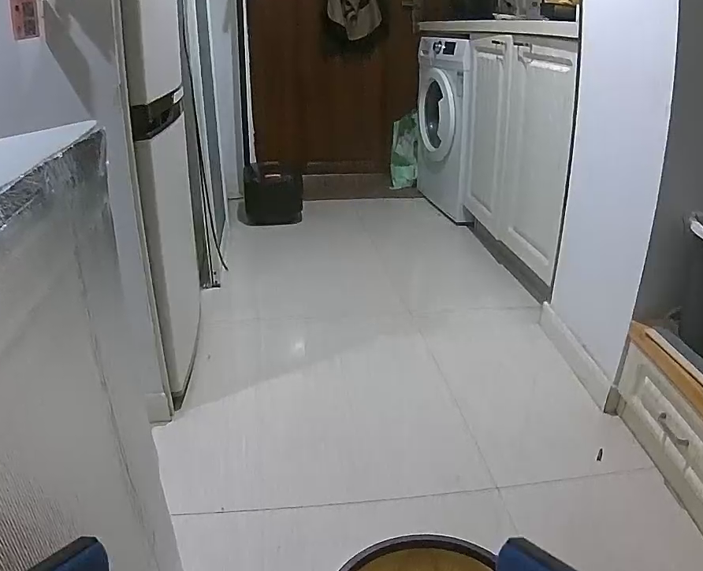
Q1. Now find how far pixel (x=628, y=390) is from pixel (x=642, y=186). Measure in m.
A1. 0.48 metres.

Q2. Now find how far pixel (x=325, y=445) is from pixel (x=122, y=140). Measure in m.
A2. 0.76 metres.

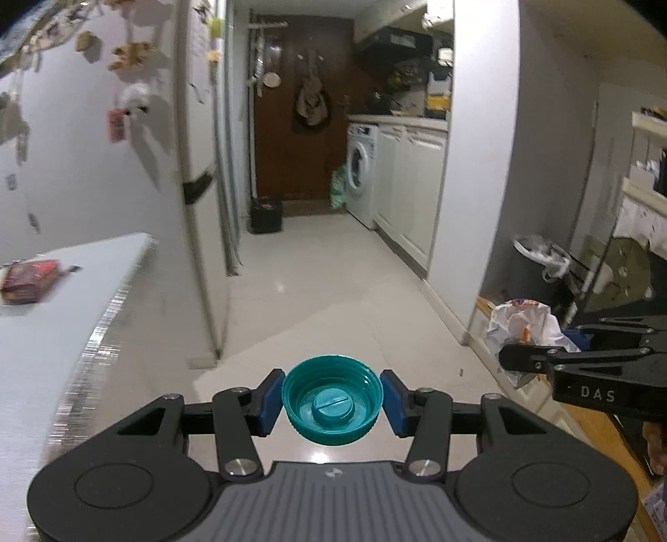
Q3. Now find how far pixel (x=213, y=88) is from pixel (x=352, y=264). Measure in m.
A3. 1.30 metres.

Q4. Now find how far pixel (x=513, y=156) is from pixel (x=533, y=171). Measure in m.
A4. 0.12 metres.

